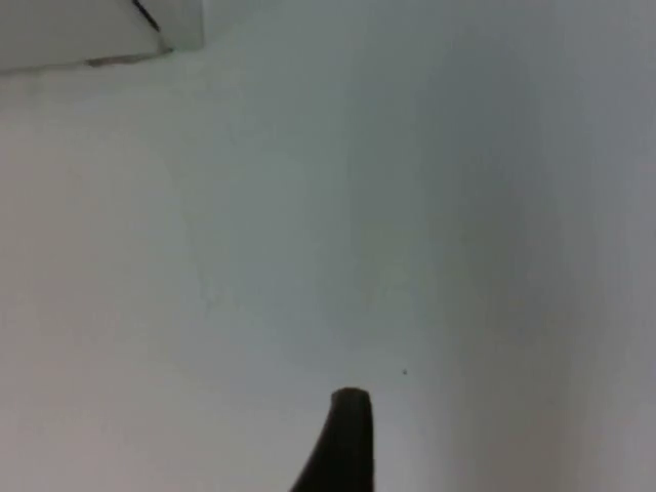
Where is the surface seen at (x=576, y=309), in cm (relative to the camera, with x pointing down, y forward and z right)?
(2.3, 32.5, 12.9)

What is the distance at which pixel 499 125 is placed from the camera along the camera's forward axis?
34.3 centimetres

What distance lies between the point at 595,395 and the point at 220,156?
23.9 centimetres

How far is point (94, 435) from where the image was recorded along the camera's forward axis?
0.35 m

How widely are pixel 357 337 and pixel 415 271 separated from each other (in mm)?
48

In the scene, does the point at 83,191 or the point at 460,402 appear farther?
the point at 83,191

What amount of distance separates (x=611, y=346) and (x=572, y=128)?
0.12 m

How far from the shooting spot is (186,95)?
1.216 feet

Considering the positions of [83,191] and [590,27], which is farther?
[83,191]

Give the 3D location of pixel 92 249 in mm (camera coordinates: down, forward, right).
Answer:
(-8, 366, -136)

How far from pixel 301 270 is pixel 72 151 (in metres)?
0.16

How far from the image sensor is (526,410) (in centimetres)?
32.2

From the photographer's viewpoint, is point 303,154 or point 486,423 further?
point 303,154

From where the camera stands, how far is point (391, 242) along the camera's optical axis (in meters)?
0.34

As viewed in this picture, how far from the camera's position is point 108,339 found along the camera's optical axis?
0.36 metres

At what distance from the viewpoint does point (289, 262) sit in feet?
1.15

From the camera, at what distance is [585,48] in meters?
0.34

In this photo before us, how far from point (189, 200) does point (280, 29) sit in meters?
0.11

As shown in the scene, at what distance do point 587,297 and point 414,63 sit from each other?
0.521 ft

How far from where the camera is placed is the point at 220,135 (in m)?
0.36

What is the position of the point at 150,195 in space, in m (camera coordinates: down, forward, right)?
(-0.040, 0.366, -0.103)
